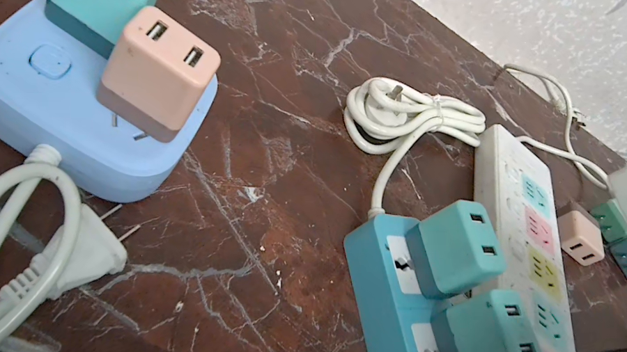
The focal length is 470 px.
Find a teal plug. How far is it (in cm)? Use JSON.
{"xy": [453, 245], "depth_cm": 26.5}
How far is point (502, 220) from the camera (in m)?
0.380
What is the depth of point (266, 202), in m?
0.289
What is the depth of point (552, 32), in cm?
65.6
